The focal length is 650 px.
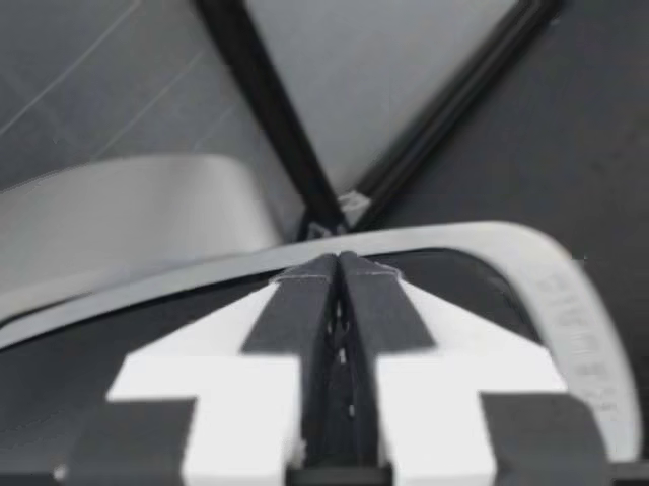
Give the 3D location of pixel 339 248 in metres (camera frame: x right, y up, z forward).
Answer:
(-0.002, -0.003, 0.211)

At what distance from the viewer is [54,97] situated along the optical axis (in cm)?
30.2

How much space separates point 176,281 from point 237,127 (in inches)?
8.25

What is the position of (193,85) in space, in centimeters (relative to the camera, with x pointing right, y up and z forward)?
(-8.4, 8.6, 36.1)

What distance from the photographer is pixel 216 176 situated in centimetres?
26.3

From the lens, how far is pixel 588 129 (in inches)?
21.45

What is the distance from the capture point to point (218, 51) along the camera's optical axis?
360 mm

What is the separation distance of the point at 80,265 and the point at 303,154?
0.772 feet

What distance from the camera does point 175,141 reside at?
0.371m

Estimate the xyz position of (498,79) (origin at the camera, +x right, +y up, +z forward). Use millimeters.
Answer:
(141, 147, 591)

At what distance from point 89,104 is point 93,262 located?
121mm

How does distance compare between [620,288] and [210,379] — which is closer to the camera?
[210,379]

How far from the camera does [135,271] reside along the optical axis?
22.5 centimetres

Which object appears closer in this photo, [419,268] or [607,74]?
[419,268]

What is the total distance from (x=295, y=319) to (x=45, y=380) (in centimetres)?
15.4

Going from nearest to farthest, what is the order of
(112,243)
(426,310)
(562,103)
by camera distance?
(426,310) < (112,243) < (562,103)

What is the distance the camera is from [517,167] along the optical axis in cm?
54.6

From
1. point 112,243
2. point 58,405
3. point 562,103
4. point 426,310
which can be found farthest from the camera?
point 562,103

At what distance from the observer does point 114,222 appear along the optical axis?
9.58 inches

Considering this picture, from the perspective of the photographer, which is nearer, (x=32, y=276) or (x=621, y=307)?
(x=32, y=276)

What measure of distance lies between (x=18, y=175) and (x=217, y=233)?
13.2 cm

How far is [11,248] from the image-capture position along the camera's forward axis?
0.242 metres

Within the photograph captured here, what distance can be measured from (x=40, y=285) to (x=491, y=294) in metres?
0.155
